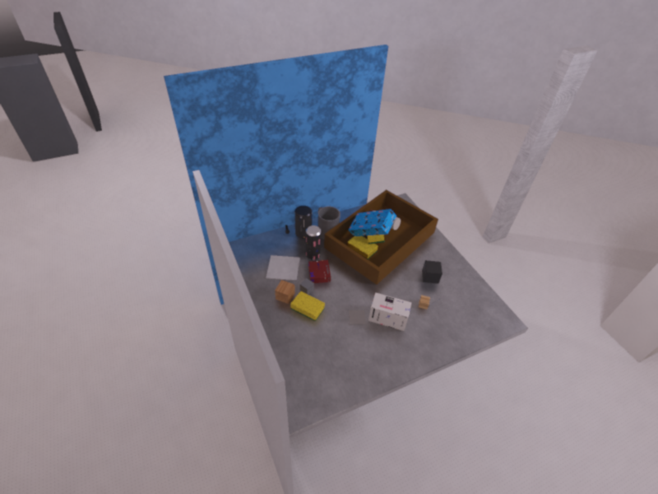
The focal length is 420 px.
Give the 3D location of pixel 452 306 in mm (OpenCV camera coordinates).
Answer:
(428, 206, 1434)

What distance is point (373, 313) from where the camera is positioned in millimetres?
1343

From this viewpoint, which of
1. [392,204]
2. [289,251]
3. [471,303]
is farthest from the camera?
[392,204]

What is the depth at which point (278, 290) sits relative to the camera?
1.391 metres

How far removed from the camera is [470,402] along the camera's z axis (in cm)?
200.7

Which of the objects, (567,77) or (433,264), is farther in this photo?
(567,77)

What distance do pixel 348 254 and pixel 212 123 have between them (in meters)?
0.723

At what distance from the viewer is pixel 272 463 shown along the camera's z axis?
5.846 ft

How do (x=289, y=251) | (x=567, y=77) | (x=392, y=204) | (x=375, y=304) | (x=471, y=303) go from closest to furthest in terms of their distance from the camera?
(x=375, y=304) < (x=471, y=303) < (x=289, y=251) < (x=392, y=204) < (x=567, y=77)

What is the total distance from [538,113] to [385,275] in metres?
1.340

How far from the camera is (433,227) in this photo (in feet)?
5.372

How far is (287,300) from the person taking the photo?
1401 millimetres

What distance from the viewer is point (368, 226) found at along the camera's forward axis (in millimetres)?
1515

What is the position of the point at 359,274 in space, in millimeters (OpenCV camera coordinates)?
(110, 101, 1518)

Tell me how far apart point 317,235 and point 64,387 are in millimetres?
1499

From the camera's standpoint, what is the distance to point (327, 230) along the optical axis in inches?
62.91

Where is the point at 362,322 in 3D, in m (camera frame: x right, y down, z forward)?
(0.110, 0.249, 1.371)

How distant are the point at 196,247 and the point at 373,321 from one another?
162.5cm

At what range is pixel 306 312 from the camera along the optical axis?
1.362 m

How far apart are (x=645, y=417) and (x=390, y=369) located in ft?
5.185

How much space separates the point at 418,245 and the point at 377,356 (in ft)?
1.681
